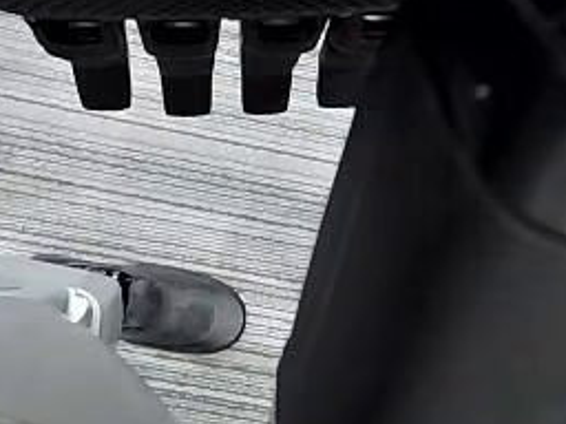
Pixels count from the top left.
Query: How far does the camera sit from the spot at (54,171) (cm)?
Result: About 53.9 centimetres.
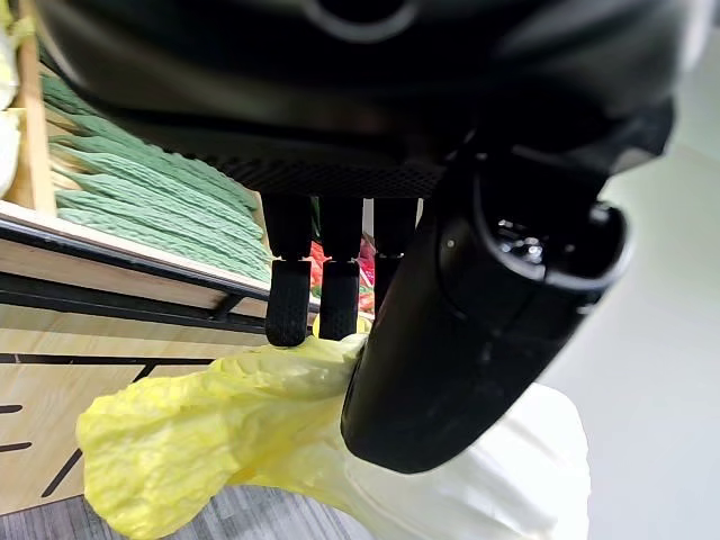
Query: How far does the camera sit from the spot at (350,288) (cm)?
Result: About 15.6 centimetres.
